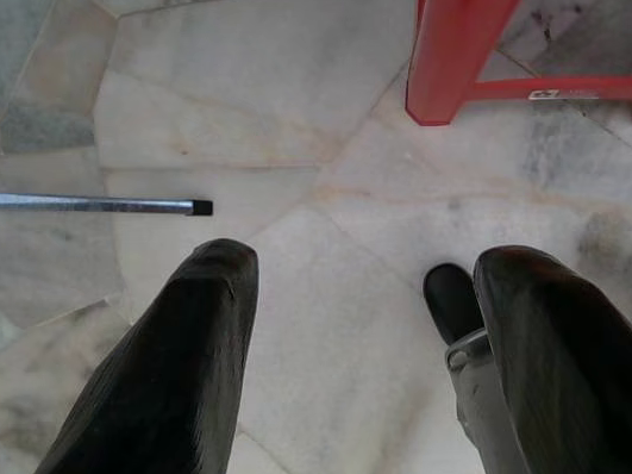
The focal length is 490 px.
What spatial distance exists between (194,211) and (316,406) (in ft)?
1.062

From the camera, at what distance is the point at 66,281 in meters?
0.766

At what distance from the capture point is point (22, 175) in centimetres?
78.1

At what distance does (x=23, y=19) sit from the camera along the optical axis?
0.778 m

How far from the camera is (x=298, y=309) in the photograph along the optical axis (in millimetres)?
689

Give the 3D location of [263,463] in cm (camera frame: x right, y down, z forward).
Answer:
(-7.4, 32.6, 70.5)

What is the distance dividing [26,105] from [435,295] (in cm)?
68.9

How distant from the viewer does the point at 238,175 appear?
70.4 cm

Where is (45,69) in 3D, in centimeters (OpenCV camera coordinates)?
(-42.1, -26.1, 77.1)

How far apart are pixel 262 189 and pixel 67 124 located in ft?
1.093

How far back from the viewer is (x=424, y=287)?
25.53 inches

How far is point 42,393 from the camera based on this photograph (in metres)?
0.782

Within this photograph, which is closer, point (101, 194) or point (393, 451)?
point (393, 451)

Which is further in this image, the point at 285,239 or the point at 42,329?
the point at 42,329

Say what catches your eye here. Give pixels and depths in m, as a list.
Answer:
- metal rod (76, 201): 0.581 m
- marble floor (308, 289): 0.685 m

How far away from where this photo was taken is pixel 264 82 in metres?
0.692

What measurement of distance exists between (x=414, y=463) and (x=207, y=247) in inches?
26.07
